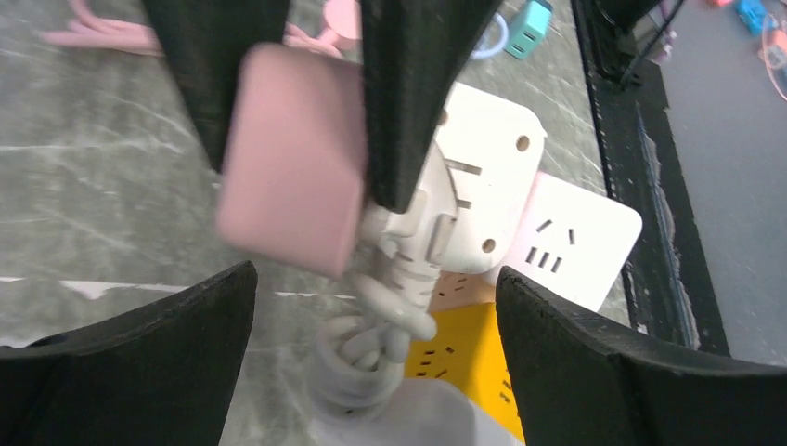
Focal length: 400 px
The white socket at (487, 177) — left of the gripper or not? nope
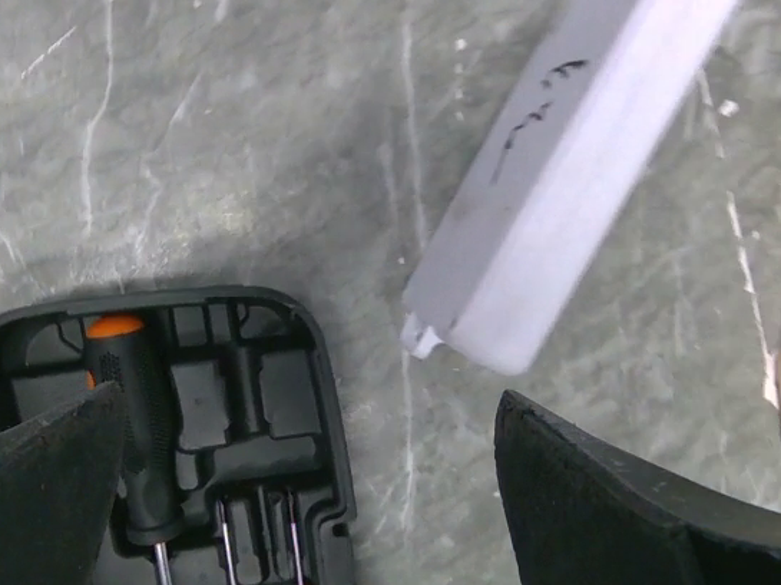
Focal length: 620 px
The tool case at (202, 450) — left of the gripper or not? yep
